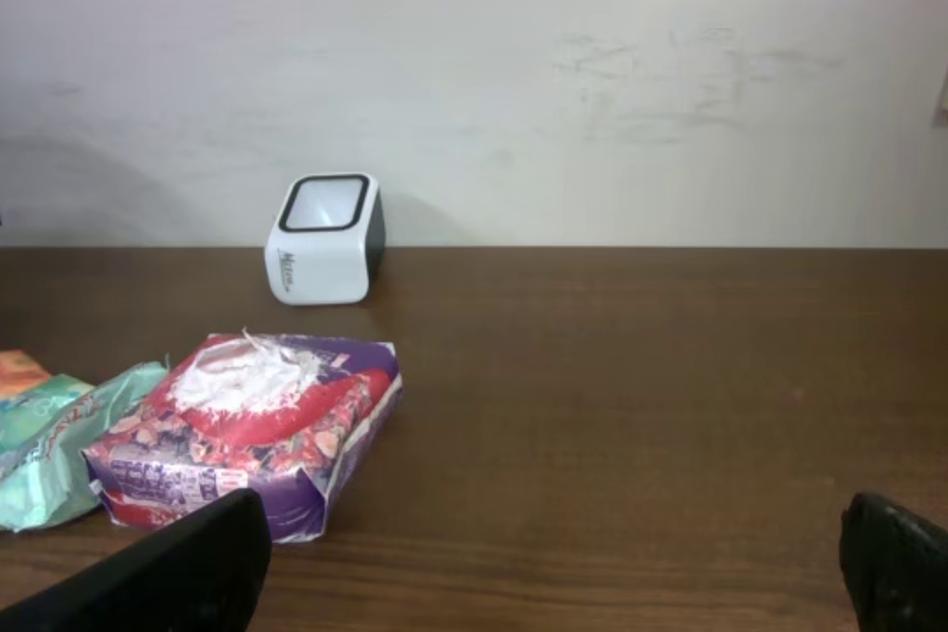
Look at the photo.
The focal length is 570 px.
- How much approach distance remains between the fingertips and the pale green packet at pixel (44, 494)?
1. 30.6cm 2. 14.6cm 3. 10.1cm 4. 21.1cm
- 2
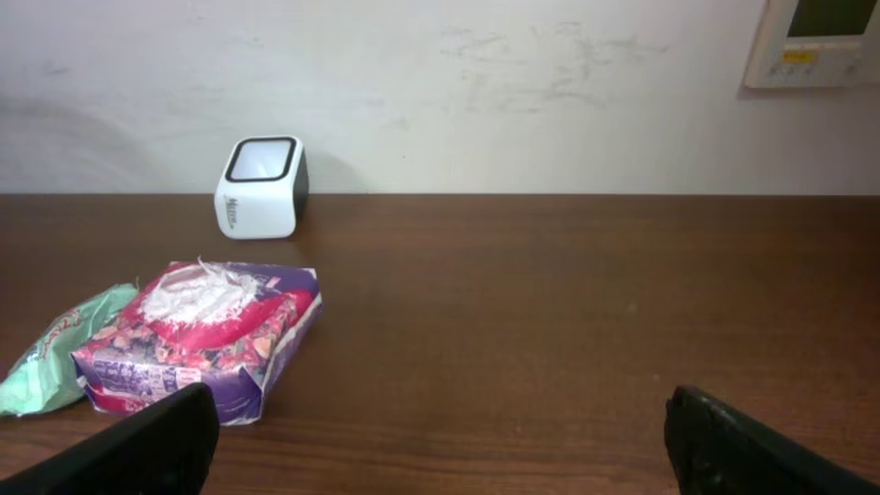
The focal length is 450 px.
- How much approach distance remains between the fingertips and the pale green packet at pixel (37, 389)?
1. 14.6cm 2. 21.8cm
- 1
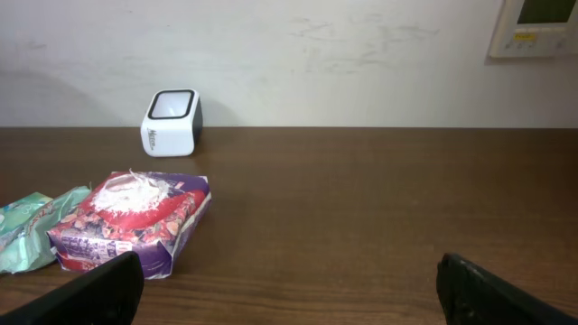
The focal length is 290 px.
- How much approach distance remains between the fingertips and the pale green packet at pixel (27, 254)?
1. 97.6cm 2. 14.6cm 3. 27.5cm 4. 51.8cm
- 2
